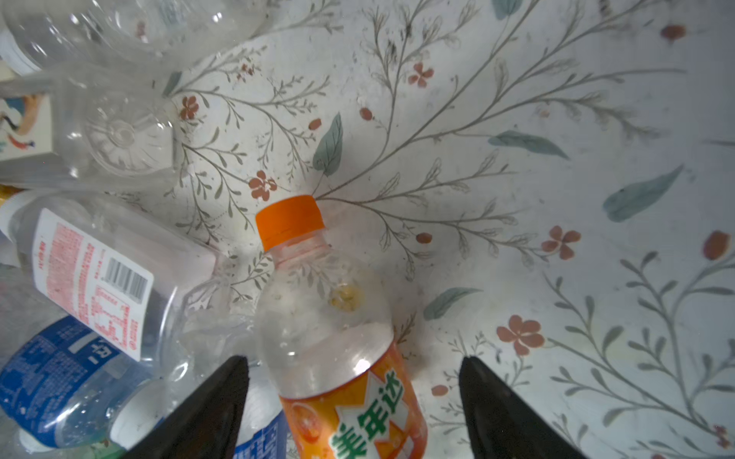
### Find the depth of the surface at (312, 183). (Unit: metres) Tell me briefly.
From where the picture was taken, the surface at (312, 183) is about 0.153 metres away.

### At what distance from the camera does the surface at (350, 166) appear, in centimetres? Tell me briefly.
From where the picture was taken, the surface at (350, 166) is about 14.6 centimetres away.

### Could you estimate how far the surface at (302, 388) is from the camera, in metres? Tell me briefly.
In this image, the depth of the surface at (302, 388) is roughly 0.098 metres.

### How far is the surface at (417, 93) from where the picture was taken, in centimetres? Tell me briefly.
Measured from the camera, the surface at (417, 93) is 13.4 centimetres away.

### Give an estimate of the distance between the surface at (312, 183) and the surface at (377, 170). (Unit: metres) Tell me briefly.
Taking depth into account, the surface at (312, 183) and the surface at (377, 170) are 0.039 metres apart.

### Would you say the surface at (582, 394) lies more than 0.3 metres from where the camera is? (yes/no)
no

